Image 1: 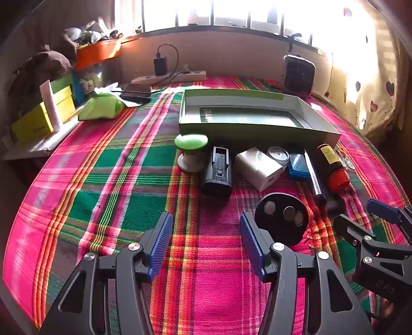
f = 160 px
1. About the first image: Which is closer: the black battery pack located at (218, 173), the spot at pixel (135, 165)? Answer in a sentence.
The black battery pack located at (218, 173) is closest.
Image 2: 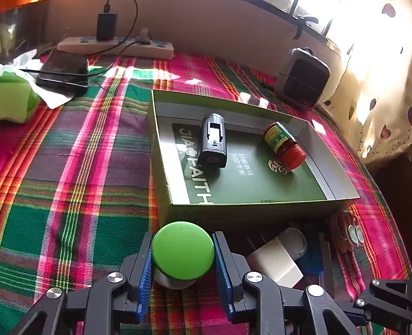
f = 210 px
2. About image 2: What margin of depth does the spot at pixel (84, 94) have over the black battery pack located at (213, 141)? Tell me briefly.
Roughly 3.0 cm farther from the camera.
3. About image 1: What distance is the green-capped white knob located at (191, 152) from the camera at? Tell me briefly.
Somewhere near 15.3 cm.
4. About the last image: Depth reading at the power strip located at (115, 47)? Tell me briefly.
Roughly 34.1 cm.
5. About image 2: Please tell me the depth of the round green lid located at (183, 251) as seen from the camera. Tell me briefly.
Close to 9.8 cm.
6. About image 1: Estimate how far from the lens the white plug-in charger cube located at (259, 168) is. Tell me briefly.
14.2 cm from the camera.
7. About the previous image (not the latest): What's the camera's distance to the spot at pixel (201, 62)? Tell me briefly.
About 51.2 cm.
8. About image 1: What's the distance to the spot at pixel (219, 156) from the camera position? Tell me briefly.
15.0 cm.
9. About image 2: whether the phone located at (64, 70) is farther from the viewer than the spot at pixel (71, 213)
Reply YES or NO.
YES
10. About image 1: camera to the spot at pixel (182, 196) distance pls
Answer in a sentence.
The camera is 14.3 cm from the spot at pixel (182, 196).
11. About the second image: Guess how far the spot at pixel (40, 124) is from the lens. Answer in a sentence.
Its depth is about 17.0 cm.
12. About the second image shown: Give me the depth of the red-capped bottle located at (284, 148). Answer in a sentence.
It's roughly 23.4 cm from the lens.
